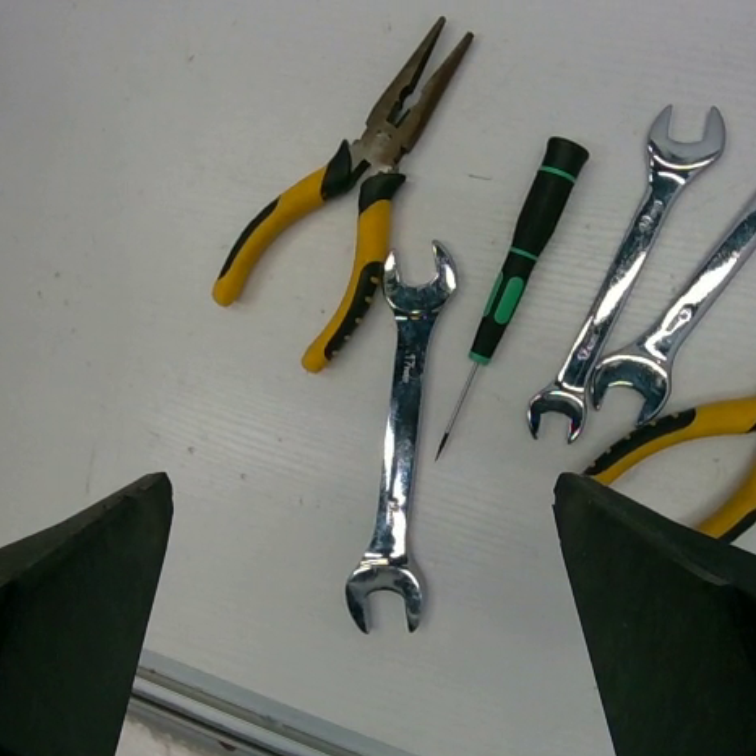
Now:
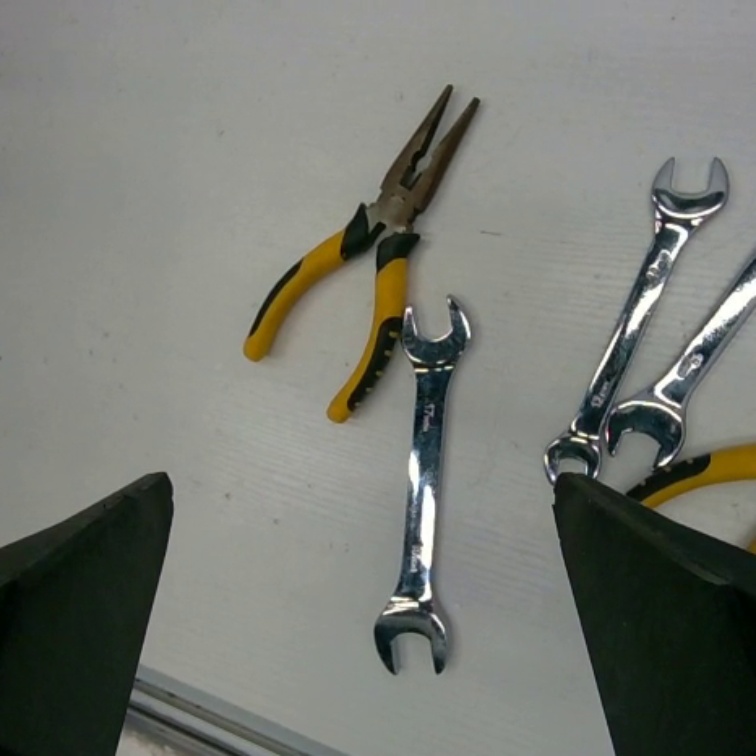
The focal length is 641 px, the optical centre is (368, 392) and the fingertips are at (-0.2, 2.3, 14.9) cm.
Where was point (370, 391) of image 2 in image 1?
[348, 339]
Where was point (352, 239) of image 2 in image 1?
[334, 177]
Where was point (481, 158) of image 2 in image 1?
[471, 97]
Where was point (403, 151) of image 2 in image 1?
[391, 86]
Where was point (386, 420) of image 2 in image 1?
[364, 370]
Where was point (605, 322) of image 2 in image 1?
[595, 273]
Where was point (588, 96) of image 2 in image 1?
[586, 37]
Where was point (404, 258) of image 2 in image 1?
[388, 200]
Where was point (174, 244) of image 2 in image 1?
[136, 178]
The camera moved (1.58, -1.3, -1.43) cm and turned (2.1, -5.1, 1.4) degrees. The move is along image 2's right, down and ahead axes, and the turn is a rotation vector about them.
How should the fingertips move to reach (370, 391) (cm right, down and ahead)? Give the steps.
Match in image 1: (348, 339)
Lens distortion: small
Corrected for the turn = (348, 339) rotated by (-2.1, 5.1, -1.4) degrees = (404, 362)
Parallax in x = 404 - 370 = 34 px
Pixels from centre = 404 - 368 = 36 px
Depth = (focal length * move right - pixels from centre * move ahead) / parallax = (641 * 1.58 - 36 * (-1.43)) / 34 = (1012.78 - (-51.48)) / 34 = 1064.26 / 34 = 31.3 cm
Right of the camera = (x - centre x) * depth / focal length = (370 - 368) * 31.3 / 641 = 0.1 cm
Down from the camera = (y - centre y) * depth / focal length = (391 - 392) * 31.3 / 641 = 0.0 cm
Offset = (right, down, depth) - fingertips = (0.1, 0.0, 31.3) - (-0.2, 2.3, 14.9) = (0.3, -2.3, 16.4) cm
Between the fingers? no
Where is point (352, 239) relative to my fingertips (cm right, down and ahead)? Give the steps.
Match in image 1: (334, 177)
Lens distortion: small
Corrected for the turn = (334, 177) rotated by (-2.1, 5.1, -1.4) degrees = (386, 203)
Parallax in y = 203 - 239 = -36 px
Pixels from centre = 203 - 392 = -189 px
Depth = (focal length * move down - pixels from centre * move ahead) / parallax = (641 * (-1.3) - (-189) * (-1.43)) / (-36) = (-833.3 - 270.27) / (-36) = -1103.57 / (-36) = 30.7 cm
Right of the camera = (x - centre x) * depth / focal length = (352 - 368) * 30.7 / 641 = -0.8 cm
Down from the camera = (y - centre y) * depth / focal length = (239 - 392) * 30.7 / 641 = -7.3 cm
Offset = (right, down, depth) - fingertips = (-0.8, -7.3, 30.7) - (-0.2, 2.3, 14.9) = (-0.6, -9.6, 15.8) cm
Between the fingers? no
